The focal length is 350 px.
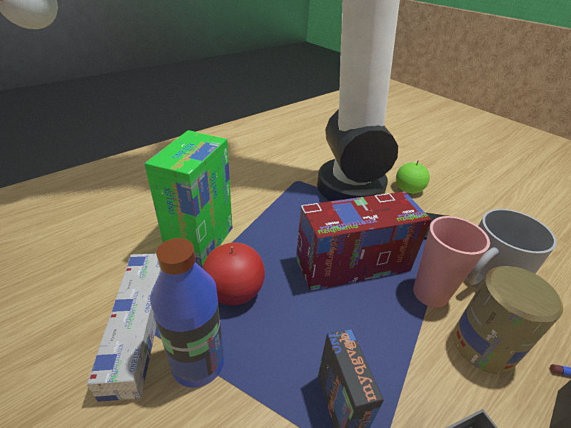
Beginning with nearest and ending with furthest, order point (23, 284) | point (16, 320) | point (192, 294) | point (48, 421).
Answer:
point (192, 294) → point (48, 421) → point (16, 320) → point (23, 284)

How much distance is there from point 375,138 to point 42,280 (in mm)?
532

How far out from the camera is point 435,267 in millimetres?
437

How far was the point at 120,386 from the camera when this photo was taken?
0.351 metres

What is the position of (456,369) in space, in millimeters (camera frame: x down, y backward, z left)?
(183, -413, -201)

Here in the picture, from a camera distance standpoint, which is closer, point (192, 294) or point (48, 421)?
point (192, 294)

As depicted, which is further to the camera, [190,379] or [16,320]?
[16,320]

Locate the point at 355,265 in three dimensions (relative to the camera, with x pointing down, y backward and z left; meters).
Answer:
(0.071, -0.482, -0.095)

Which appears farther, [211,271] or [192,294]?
[211,271]

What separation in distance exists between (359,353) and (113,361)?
0.248 m

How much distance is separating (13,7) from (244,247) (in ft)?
1.286

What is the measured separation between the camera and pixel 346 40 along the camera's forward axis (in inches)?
19.95

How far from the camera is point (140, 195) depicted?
645mm

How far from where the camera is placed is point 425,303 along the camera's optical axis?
481 mm

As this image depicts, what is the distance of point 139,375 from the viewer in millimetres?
366

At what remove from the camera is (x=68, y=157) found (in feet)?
6.894

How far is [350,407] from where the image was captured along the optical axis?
0.990 feet

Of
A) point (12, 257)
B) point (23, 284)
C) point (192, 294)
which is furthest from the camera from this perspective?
point (12, 257)

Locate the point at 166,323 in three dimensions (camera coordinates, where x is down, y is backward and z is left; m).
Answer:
(0.096, -0.309, 0.104)

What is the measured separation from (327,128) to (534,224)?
0.363 meters

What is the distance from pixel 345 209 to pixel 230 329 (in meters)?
0.214

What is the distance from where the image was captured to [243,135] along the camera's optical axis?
85.2 cm

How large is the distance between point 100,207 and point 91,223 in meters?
0.042
